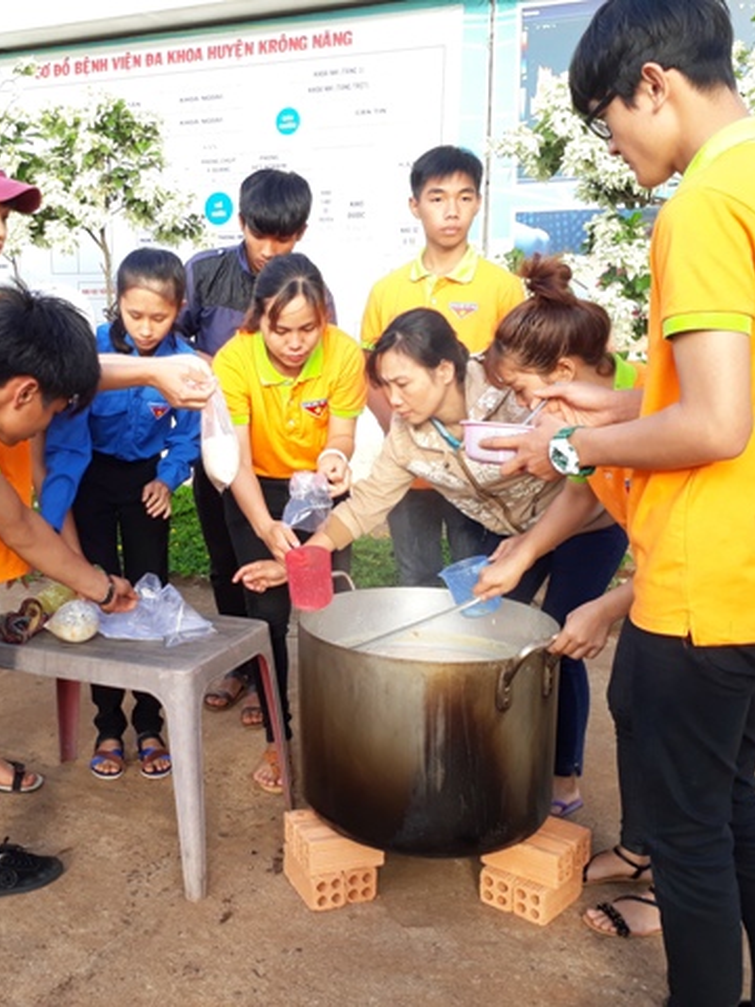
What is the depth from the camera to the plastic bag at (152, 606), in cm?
304.5
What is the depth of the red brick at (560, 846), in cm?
274.6
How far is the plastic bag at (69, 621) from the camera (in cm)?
295.7
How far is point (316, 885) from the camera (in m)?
2.729
